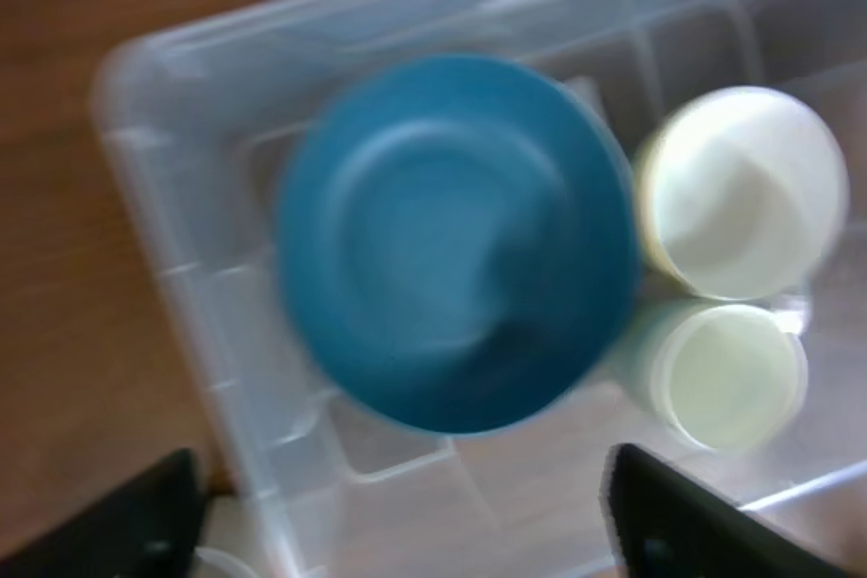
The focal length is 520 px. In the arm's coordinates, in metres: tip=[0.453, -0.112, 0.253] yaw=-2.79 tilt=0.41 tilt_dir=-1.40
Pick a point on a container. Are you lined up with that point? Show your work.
Container: at (386, 503)
Where the gripper would land: (381, 325)
Offset right in the image ≈ 0.006 m
Offset up in the image ≈ -0.132 m
Image right, in the arm's axes = (cos(yaw), sin(yaw)) = (cos(-2.79), sin(-2.79)) = (-0.939, -0.344)
Image up, in the arm's axes = (-sin(yaw), cos(yaw)) = (0.344, -0.939)
Move = offset right * image right + offset up * image up = 0.006 * (-0.939, -0.344) + (-0.132) * (0.344, -0.939) = (-0.051, 0.122) m
New position = tip + move = (0.453, -0.112) + (-0.051, 0.122) = (0.402, 0.010) m
Distance to move = sqrt((-0.051)^2 + 0.122^2) = 0.132 m
Lined up (within 0.02 m)? 0.132 >= 0.02, so no
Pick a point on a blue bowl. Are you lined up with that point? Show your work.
Blue bowl: at (458, 246)
Where the gripper would land: (381, 325)
Offset right in the image ≈ 0.049 m
Offset up in the image ≈ 0.048 m
Image right, in the arm's axes = (cos(yaw), sin(yaw)) = (cos(-2.79), sin(-2.79)) = (-0.939, -0.344)
Image up, in the arm's axes = (-sin(yaw), cos(yaw)) = (0.344, -0.939)
Move = offset right * image right + offset up * image up = 0.049 * (-0.939, -0.344) + 0.048 * (0.344, -0.939) = (-0.029, -0.062) m
New position = tip + move = (0.453, -0.112) + (-0.029, -0.062) = (0.424, -0.174) m
Distance to move = sqrt((-0.029)^2 + (-0.062)^2) = 0.068 m
Lined up (within 0.02 m)? 0.068 >= 0.02, so no
